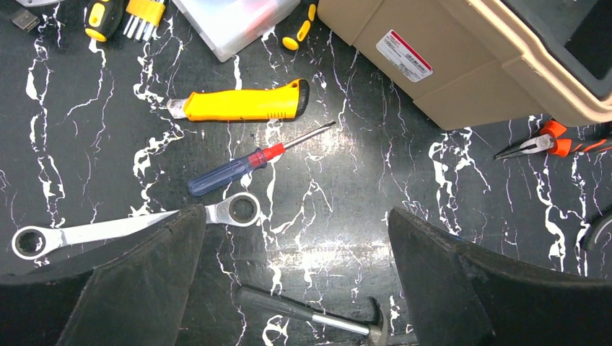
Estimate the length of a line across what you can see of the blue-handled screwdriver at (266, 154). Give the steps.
Real span ≈ 16.6 cm
Opposite edges: (189, 191), (334, 123)
Span in pixels = √((334 - 189)² + (191 - 123)²) = 160 px
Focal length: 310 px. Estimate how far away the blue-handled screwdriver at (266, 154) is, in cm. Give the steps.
Distance from the camera = focal length · real span / span in pixels = 310 · 16.6 / 160 = 32.2 cm
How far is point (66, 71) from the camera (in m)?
0.306
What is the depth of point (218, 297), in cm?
32.2
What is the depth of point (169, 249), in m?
0.110
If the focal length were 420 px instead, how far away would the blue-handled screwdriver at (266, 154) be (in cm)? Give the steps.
Distance from the camera = focal length · real span / span in pixels = 420 · 16.6 / 160 = 43.6 cm
